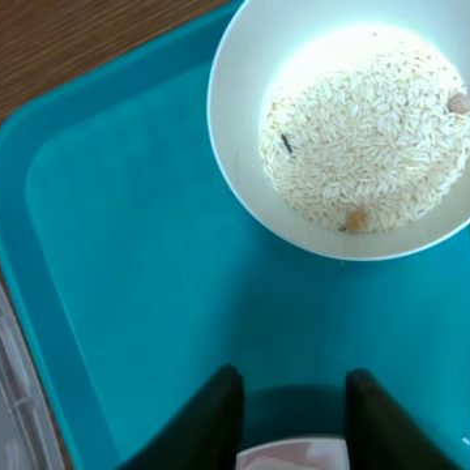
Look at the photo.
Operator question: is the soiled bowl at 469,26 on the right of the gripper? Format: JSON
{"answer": true}

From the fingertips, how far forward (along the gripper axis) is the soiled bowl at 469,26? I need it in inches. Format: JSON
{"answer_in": 4.5}

